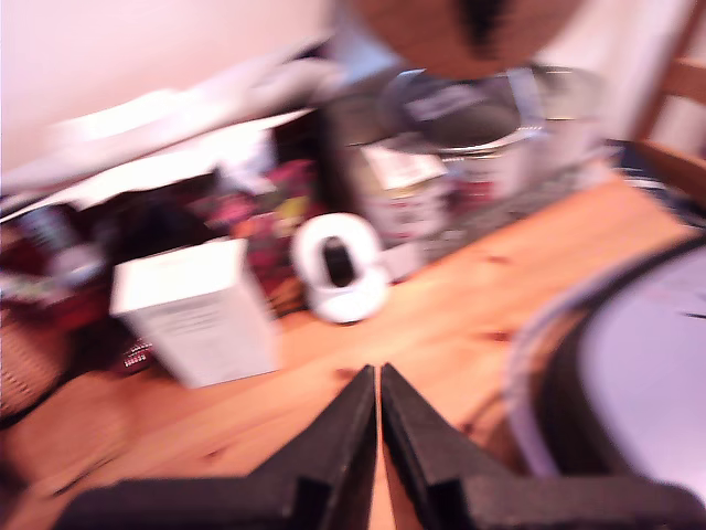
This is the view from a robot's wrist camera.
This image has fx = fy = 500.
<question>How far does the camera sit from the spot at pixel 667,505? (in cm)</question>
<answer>Depth: 5.2 cm.</answer>
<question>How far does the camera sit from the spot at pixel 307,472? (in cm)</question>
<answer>Roughly 8.1 cm from the viewpoint.</answer>
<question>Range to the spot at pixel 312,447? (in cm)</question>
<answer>8.9 cm from the camera.</answer>
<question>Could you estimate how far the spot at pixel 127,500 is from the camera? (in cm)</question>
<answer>It's roughly 5.6 cm from the lens.</answer>
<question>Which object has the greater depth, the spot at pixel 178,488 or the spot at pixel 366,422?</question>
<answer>The spot at pixel 366,422 is further away.</answer>
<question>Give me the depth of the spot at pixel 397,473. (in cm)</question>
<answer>Close to 10.0 cm.</answer>
